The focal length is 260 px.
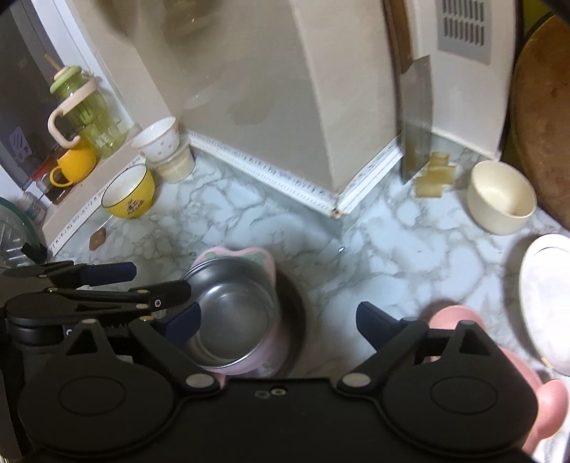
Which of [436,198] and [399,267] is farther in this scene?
[436,198]

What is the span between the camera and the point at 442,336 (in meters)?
0.08

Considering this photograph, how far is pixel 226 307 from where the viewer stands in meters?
0.29

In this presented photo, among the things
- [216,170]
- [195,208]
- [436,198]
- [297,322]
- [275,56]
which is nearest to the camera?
[275,56]

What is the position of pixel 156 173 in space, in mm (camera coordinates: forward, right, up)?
(541, -278, 153)

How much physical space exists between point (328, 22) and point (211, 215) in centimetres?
36.1

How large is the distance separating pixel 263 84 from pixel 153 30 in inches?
10.87

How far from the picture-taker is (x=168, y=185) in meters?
0.56

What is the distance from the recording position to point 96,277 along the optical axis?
191 mm

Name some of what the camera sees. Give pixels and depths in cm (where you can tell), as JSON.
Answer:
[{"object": "cream bowl", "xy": [502, 196], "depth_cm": 31.0}, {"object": "yellow bowl", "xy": [128, 196], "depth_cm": 44.9}, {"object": "larger steel plate", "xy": [230, 317]}, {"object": "plastic cup", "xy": [90, 115], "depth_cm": 43.1}, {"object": "pink bear-shaped plate", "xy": [534, 374]}, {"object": "cleaver", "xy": [415, 118], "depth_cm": 30.7}]

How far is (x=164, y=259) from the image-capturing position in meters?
0.43

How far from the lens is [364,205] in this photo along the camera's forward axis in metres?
0.34

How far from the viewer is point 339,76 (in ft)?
0.69

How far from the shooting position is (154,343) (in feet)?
0.23

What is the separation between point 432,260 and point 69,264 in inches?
15.58

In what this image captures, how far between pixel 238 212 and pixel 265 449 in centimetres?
41.8

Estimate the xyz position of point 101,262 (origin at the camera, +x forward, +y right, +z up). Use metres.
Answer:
(0.478, -0.383, -0.046)

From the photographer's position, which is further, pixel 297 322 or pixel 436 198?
pixel 436 198
